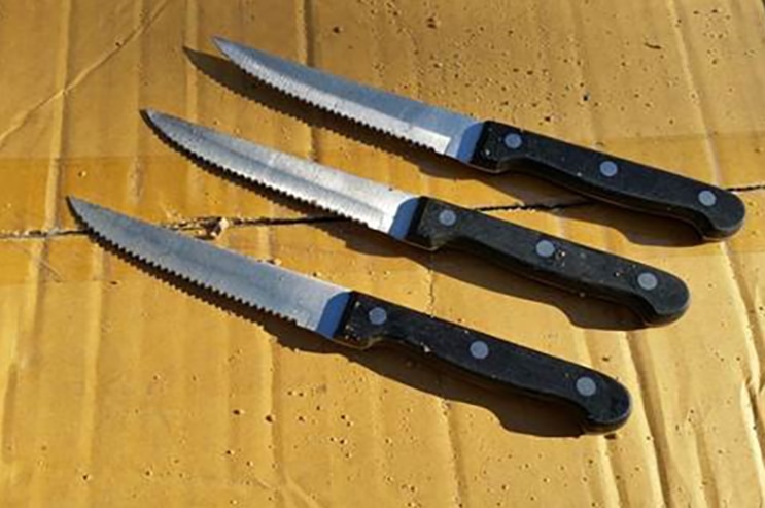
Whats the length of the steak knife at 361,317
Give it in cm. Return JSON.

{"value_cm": 21.4}

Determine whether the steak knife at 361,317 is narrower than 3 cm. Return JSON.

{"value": true}

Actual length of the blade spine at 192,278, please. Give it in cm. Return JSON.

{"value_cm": 11.0}

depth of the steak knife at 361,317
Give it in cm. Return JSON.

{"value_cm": 63.1}

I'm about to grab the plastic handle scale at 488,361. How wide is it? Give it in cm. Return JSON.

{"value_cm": 1.7}

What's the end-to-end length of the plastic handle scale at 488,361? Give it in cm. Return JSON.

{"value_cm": 10.5}

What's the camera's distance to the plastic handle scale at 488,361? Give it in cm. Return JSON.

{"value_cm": 62.3}

